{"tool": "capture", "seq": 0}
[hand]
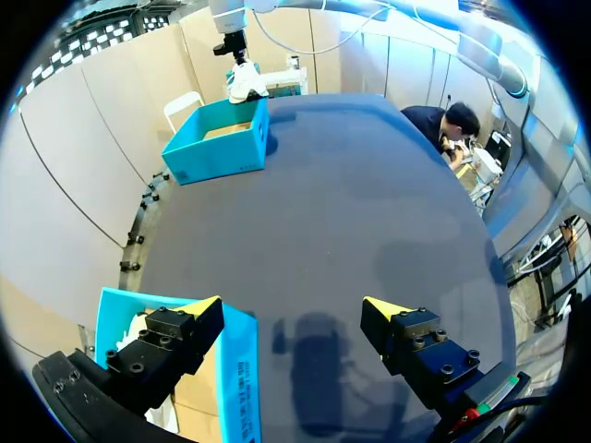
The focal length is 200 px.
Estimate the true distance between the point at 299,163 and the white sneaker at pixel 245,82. Somewhere around 291 mm.
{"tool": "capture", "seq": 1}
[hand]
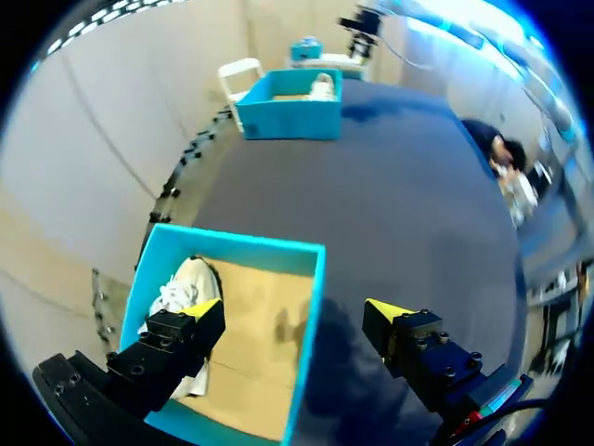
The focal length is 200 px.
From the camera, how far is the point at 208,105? Close to 2018 mm.
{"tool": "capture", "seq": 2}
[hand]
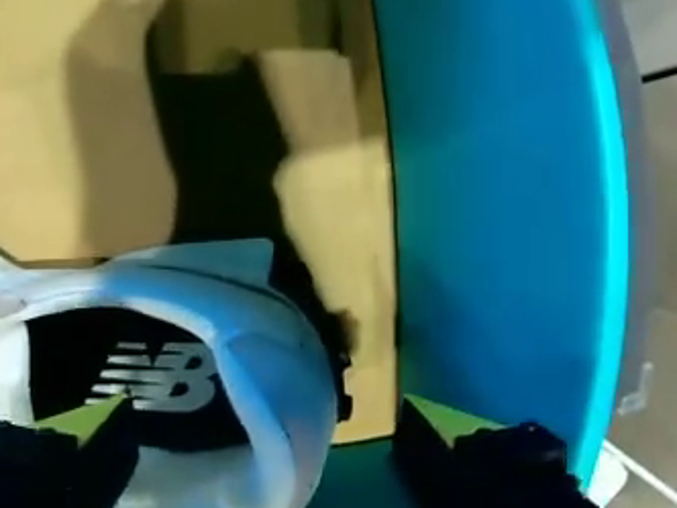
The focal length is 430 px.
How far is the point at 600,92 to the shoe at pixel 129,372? 181 mm
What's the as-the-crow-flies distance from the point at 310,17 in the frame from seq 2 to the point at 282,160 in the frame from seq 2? The distance is about 78 mm.
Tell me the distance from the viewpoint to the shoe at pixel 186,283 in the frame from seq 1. It's roughly 294 mm from the lens.
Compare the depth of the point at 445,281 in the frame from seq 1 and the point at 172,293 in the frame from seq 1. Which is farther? It's the point at 445,281 in the frame from seq 1.
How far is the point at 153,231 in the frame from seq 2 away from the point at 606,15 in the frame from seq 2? Best guess: 358 mm.
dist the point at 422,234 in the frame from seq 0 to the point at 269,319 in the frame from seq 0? Best guess: 380 mm.
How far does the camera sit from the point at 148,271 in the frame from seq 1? Depth: 272 mm.
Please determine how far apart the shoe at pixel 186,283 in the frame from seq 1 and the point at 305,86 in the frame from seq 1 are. Approximately 855 mm.
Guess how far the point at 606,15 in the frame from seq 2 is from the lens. Somewhere near 255 mm.
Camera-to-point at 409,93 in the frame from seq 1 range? Roughly 741 mm from the viewpoint.
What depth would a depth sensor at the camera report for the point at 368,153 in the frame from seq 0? 559 mm from the camera.
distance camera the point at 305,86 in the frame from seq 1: Looks like 701 mm.
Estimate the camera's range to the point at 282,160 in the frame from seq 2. Depth: 199 mm.
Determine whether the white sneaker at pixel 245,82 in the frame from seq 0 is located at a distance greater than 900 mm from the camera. no
